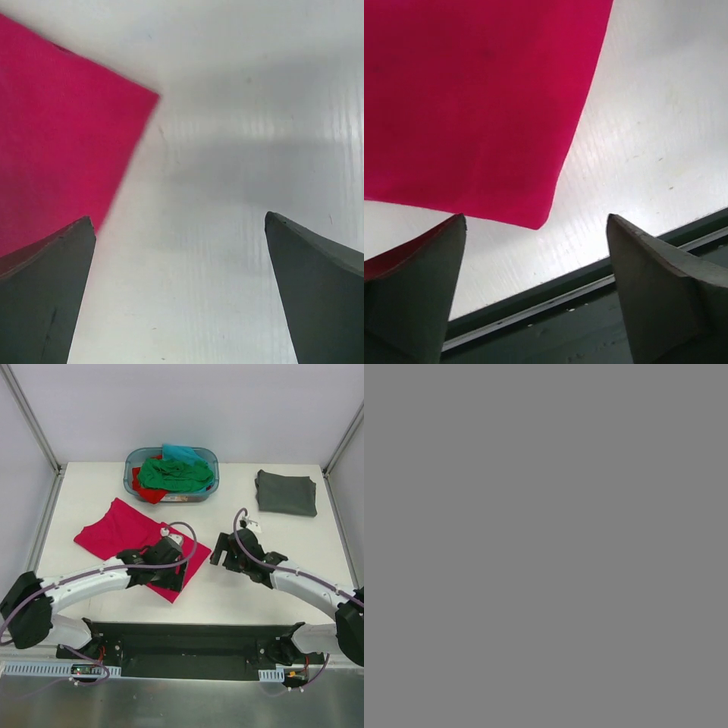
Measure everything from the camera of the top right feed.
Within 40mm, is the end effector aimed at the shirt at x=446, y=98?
No.
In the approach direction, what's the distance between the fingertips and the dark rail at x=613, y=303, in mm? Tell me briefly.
About 11mm along the axis.
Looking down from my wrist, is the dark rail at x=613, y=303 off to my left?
No.
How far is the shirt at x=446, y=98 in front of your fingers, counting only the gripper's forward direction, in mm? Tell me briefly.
77mm.
